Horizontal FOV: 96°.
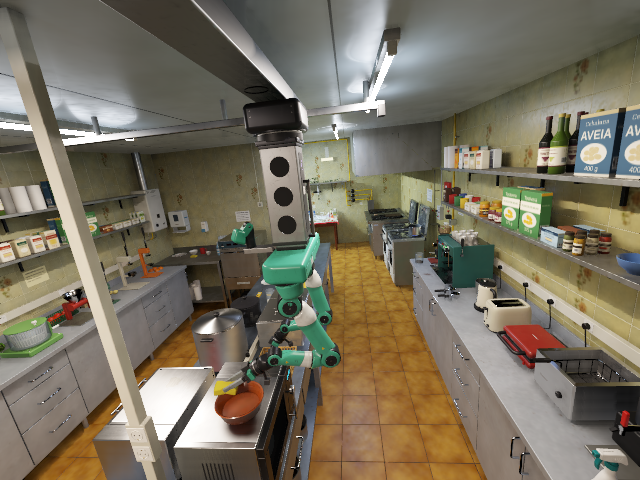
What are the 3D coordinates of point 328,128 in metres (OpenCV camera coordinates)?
(0.106, -1.385, 3.584)

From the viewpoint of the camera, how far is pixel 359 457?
2169 mm

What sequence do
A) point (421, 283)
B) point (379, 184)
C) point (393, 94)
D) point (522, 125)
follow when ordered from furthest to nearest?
1. point (379, 184)
2. point (421, 283)
3. point (522, 125)
4. point (393, 94)

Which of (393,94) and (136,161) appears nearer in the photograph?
(393,94)

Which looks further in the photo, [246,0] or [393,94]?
[393,94]

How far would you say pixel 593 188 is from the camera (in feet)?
5.202

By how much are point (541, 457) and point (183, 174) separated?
5.073m

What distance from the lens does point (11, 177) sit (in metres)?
2.695

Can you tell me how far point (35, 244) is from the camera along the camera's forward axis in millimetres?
2621

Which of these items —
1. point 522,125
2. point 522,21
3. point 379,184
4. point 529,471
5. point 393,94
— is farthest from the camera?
point 379,184

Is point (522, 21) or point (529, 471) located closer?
point (522, 21)

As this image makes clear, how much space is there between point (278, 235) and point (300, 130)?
43.8 cm

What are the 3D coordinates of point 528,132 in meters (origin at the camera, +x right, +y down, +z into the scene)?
(1.527, -0.787, 2.113)

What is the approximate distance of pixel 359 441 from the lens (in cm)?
229.3

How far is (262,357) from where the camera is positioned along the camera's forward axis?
122.3cm

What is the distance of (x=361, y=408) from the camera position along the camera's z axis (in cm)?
259.6

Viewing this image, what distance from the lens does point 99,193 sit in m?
3.632

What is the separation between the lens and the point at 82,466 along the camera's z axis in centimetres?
231.7

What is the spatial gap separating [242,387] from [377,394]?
1.847 meters

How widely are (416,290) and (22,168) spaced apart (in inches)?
170.06

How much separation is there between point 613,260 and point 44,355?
3753mm

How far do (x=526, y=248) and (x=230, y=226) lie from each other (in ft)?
13.302

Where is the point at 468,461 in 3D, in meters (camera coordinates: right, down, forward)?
(1.063, 1.586, 2.065)
